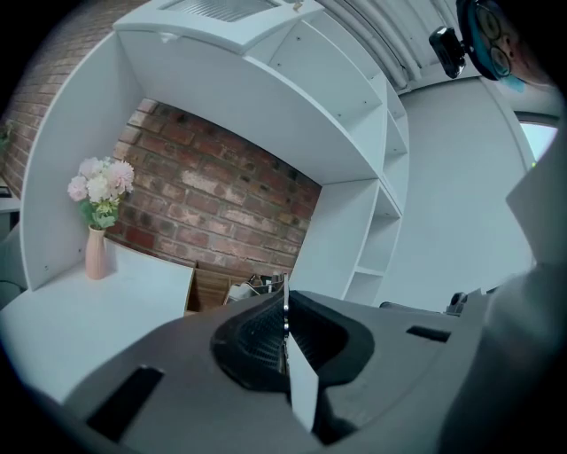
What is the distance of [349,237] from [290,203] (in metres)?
0.284

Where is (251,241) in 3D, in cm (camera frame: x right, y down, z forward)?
(-12.5, 5.9, 49.6)

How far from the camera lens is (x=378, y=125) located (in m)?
0.326

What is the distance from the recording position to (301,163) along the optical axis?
0.414 metres

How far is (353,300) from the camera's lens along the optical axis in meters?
0.505

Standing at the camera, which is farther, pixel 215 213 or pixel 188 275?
pixel 215 213

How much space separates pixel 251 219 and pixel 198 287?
283 mm

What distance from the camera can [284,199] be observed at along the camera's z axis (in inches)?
21.12

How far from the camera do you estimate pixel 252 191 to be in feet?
1.545

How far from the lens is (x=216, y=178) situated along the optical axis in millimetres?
406

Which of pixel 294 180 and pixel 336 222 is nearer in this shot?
pixel 336 222

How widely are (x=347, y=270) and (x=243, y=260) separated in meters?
0.365

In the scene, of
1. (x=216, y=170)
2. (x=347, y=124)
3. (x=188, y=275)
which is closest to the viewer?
(x=188, y=275)

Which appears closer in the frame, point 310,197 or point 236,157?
point 236,157

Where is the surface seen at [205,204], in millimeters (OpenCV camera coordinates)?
(-259, -72, 404)

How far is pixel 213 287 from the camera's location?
317 millimetres

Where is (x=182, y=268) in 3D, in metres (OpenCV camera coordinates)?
(-0.298, 0.123, 0.326)

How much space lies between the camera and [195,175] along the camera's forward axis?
14.64 inches

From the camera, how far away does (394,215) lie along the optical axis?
450 mm

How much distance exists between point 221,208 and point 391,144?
0.787 meters

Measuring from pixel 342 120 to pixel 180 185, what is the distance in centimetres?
69.1

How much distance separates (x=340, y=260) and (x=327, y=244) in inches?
2.86

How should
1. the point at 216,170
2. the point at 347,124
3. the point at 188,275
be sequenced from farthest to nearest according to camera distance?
the point at 347,124, the point at 216,170, the point at 188,275
